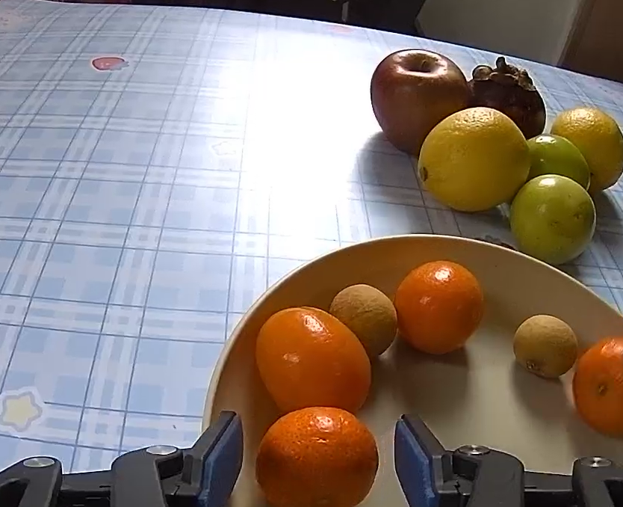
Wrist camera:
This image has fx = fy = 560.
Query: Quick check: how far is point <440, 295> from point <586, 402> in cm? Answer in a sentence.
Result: That's roughly 8 cm.
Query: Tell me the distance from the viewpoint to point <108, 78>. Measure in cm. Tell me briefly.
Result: Close to 37 cm.
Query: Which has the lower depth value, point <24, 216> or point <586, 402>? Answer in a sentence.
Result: Point <586, 402> is nearer.
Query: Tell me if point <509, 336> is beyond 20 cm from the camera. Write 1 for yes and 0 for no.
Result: 1
